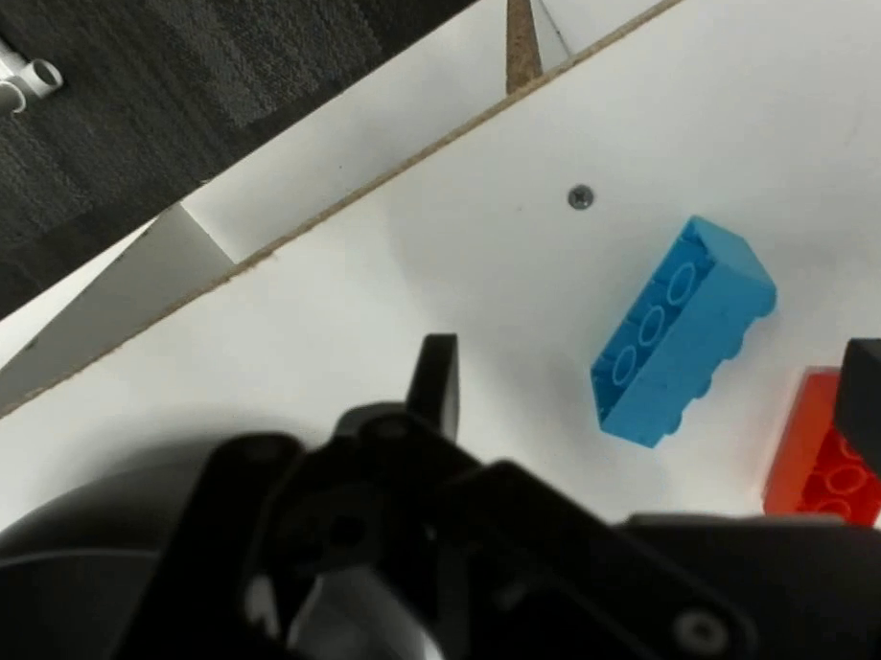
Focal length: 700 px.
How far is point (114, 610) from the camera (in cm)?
28.0
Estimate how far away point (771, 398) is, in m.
0.246
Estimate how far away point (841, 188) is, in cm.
20.4
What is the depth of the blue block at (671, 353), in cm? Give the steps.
True size ≈ 7.0 cm
Endpoints: (617, 437), (745, 241)
Apparent size = sqrt((745 - 617)^2 + (437 - 241)^2) = 234 px
Depth = focal length * true size / apparent size = 700 * 7.0 / 234 = 20.9 cm
